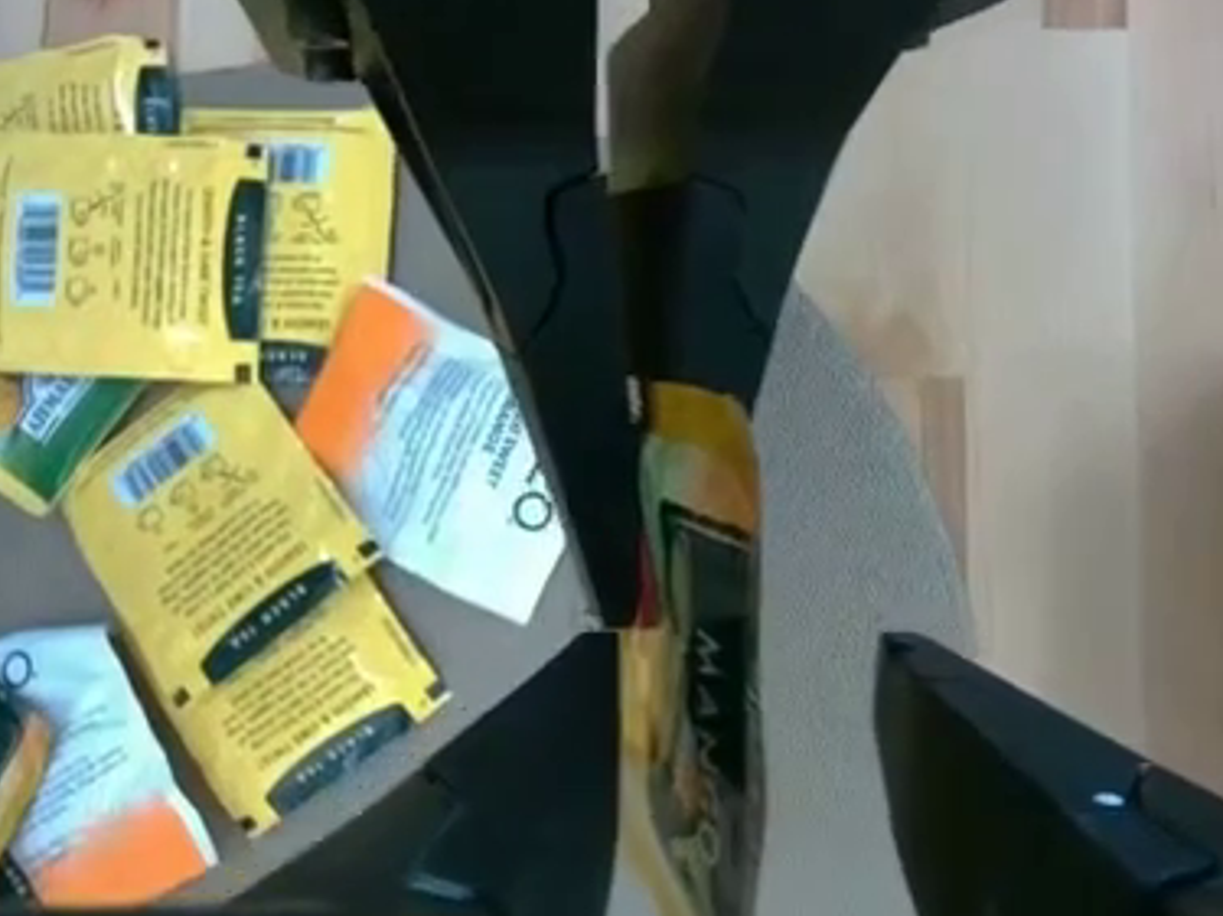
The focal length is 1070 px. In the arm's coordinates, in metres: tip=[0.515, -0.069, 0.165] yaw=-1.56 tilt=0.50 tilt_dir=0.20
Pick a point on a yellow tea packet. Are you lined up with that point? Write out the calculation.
Yellow tea packet: pixel (128, 216)
Where the gripper would land: (771, 692)
Gap right in the image ≈ -0.169 m
Gap up in the image ≈ 0.118 m
Image right, in the arm's axes = (cos(yaw), sin(yaw)) = (cos(-1.56), sin(-1.56)) = (0.011, -1.000)
Image up, in the arm's axes = (-sin(yaw), cos(yaw)) = (1.000, 0.011)
Move = gap right × image right + gap up × image up = -0.169 × (0.011, -1.000) + 0.118 × (1.000, 0.011) = (0.116, 0.170) m
Goal = tip + move = (0.515, -0.069) + (0.116, 0.170) = (0.631, 0.101) m
Length of the move = √(0.116² + 0.170²) = 0.206 m
Lined up (within 0.02 m)? 0.206 ≥ 0.02, so no
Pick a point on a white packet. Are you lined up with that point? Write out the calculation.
White packet: pixel (409, 418)
Where the gripper would land: (771, 692)
Gap right in the image ≈ -0.094 m
Gap up in the image ≈ 0.064 m
Image right, in the arm's axes = (cos(yaw), sin(yaw)) = (cos(-1.56), sin(-1.56)) = (0.011, -1.000)
Image up, in the arm's axes = (-sin(yaw), cos(yaw)) = (1.000, 0.011)
Move = gap right × image right + gap up × image up = -0.094 × (0.011, -1.000) + 0.064 × (1.000, 0.011) = (0.063, 0.095) m
Goal = tip + move = (0.515, -0.069) + (0.063, 0.095) = (0.578, 0.026) m
Length of the move = √(0.063² + 0.095²) = 0.114 m
Lined up (within 0.02 m)? 0.114 ≥ 0.02, so no
